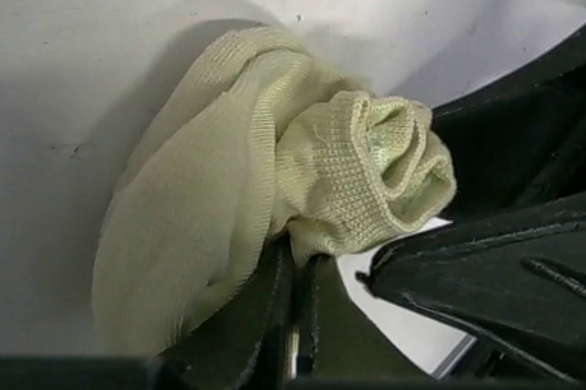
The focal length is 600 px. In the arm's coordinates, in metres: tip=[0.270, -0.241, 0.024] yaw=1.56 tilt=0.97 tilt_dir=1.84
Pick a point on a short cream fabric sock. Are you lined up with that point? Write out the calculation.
Short cream fabric sock: pixel (267, 144)
Going straight down, the gripper lands at: (305, 258)
Error right in the picture: about -0.009 m
Error up in the picture: about 0.038 m
Picture right, in the arm's axes = (cos(yaw), sin(yaw)) = (cos(1.56), sin(1.56)) = (0.011, 1.000)
Picture up, in the arm's axes = (-sin(yaw), cos(yaw)) = (-1.000, 0.011)
Move = error right * picture right + error up * picture up = -0.009 * (0.011, 1.000) + 0.038 * (-1.000, 0.011) = (-0.038, -0.009) m
New position = tip + move = (0.270, -0.241) + (-0.038, -0.009) = (0.232, -0.250) m
Distance to move = sqrt((-0.038)^2 + (-0.009)^2) = 0.039 m
Lined up (within 0.02 m)? 0.039 >= 0.02, so no
